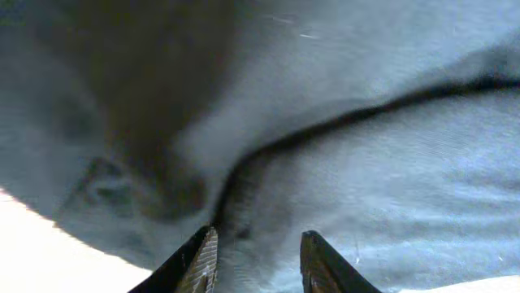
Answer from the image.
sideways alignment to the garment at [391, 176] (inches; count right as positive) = +2.3
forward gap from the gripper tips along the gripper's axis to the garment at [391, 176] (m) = 0.030
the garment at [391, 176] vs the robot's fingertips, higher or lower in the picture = higher
